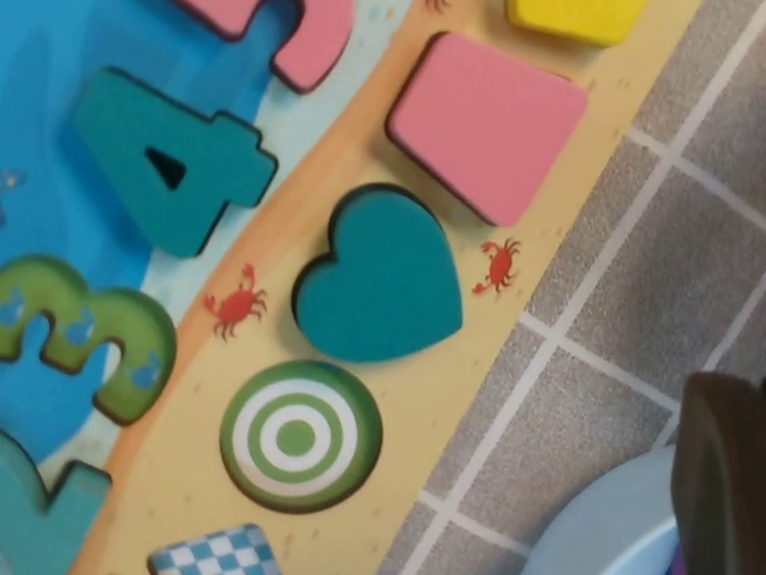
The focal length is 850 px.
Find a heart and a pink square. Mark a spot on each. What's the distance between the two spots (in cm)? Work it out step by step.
Heart: pixel (378, 299), depth ≈ 17.6 cm
Pink square: pixel (480, 116), depth ≈ 17.0 cm
Offset across the image ≈ 4.2 cm
Depth offset = 17.6 - 17.0 = 0.6 cm
Distance = √(offset across the image² + depth offset²) = √(4.2² + 0.6²) = 4.2 cm
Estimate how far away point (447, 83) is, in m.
0.169
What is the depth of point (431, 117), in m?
0.169
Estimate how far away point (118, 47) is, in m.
0.164
